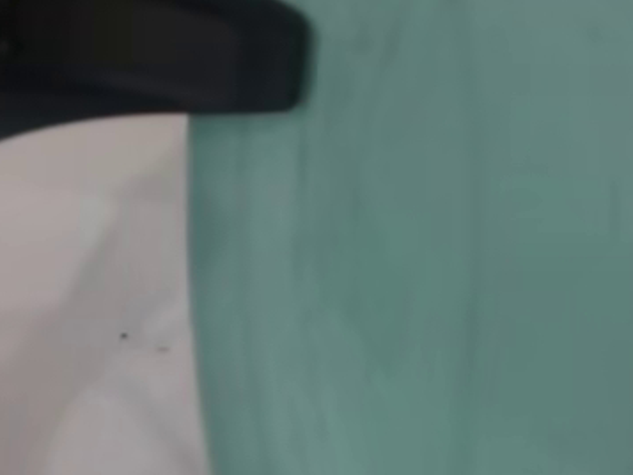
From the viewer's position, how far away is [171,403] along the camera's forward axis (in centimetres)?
47.2

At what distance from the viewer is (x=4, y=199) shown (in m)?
0.617

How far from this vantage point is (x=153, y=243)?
1.693 ft

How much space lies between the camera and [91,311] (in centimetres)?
53.1

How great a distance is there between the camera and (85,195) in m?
0.566

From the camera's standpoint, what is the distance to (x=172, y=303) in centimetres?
49.1

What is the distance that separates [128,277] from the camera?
0.520 meters

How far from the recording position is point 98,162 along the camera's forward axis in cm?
56.9

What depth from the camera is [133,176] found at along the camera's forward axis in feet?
1.782
